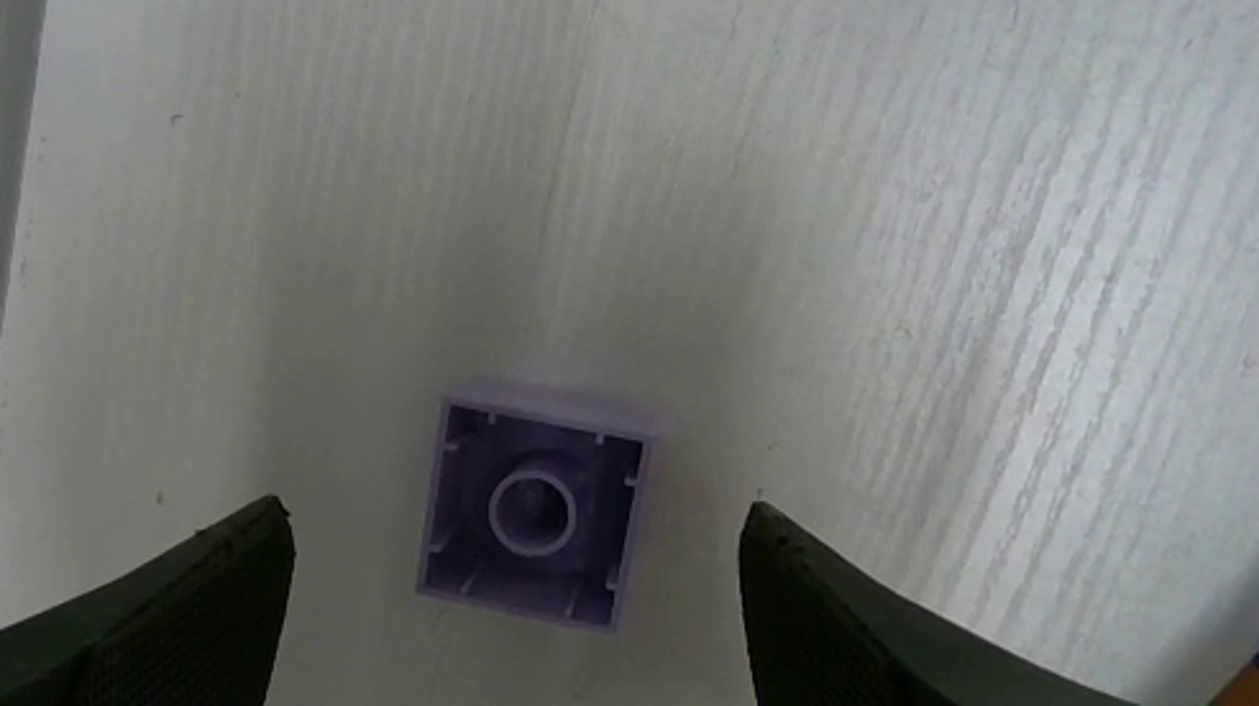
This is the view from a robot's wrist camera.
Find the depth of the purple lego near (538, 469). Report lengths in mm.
147
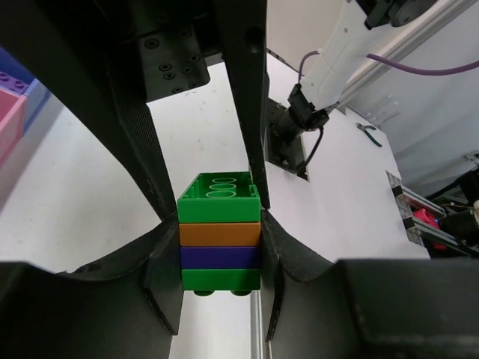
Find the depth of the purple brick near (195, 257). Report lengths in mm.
116
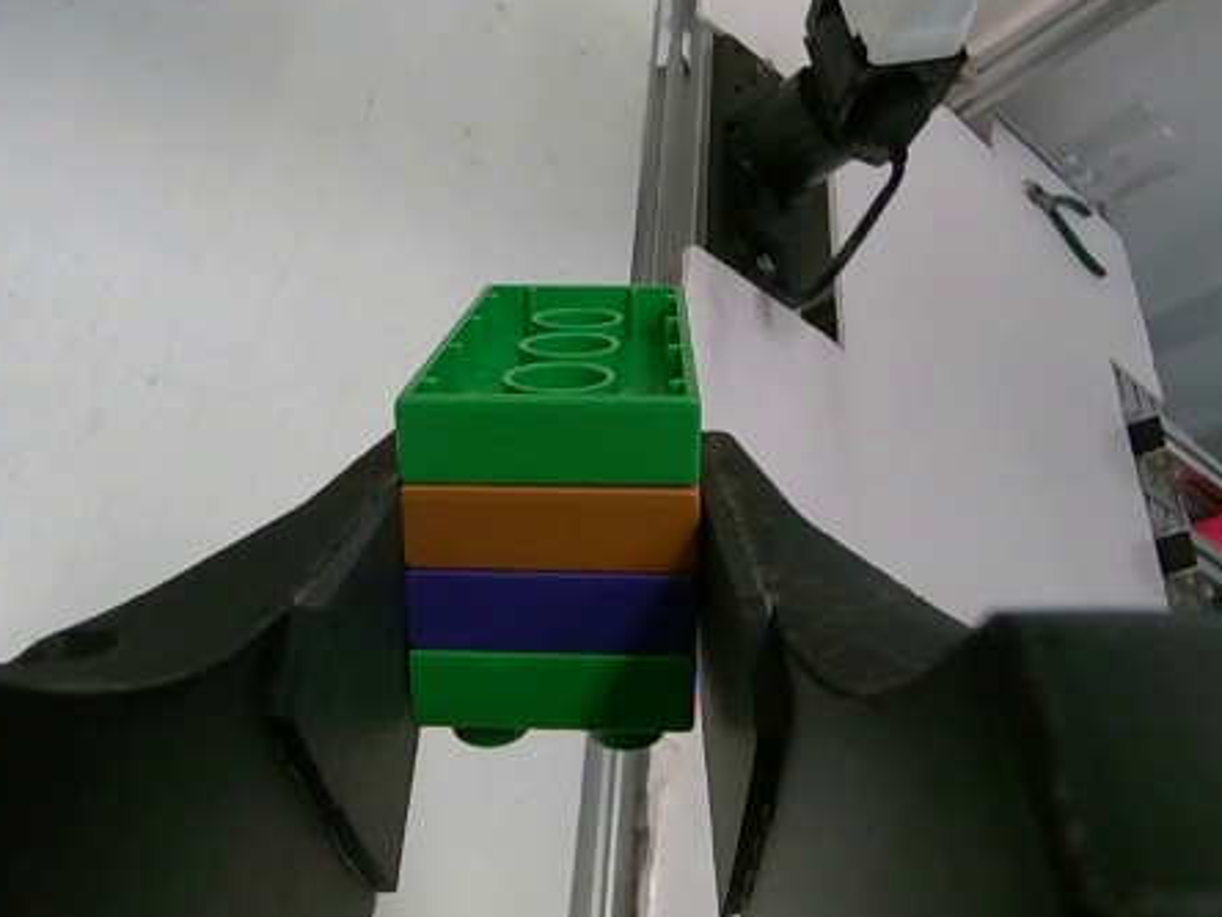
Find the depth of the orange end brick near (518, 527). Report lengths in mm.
114
